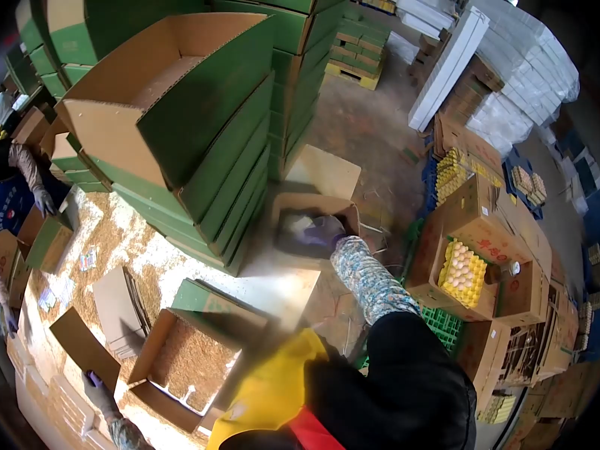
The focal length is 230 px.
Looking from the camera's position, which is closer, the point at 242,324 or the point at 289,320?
the point at 242,324

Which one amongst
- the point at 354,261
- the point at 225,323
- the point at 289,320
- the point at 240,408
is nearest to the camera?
the point at 240,408

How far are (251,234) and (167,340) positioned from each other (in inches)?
16.66

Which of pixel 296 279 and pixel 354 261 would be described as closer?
pixel 354 261

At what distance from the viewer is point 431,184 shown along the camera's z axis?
1633 millimetres

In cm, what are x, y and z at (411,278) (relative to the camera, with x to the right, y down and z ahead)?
(66.5, 31.8, 123.2)

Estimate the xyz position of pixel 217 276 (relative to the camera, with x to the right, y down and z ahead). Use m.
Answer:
(-0.261, 0.166, 0.688)

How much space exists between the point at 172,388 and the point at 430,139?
261.9cm

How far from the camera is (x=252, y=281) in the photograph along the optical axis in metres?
0.689

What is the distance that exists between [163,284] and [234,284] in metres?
0.249

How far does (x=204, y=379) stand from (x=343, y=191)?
752 millimetres

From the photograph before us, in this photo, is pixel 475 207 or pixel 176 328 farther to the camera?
pixel 475 207

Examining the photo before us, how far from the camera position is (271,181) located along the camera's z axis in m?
0.836

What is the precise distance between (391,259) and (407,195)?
59.0 cm

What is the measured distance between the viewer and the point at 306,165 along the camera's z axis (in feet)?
2.708

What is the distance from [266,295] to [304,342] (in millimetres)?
204

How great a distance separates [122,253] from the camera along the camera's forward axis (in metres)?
0.665

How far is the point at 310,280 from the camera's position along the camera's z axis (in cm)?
69.7

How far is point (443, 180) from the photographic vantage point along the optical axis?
1.514 meters

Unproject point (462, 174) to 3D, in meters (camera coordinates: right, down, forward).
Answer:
(1.173, -0.348, 1.332)

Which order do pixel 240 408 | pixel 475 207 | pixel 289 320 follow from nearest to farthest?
pixel 240 408 → pixel 289 320 → pixel 475 207

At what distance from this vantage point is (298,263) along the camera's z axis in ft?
2.296

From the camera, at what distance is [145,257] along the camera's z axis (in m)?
0.670
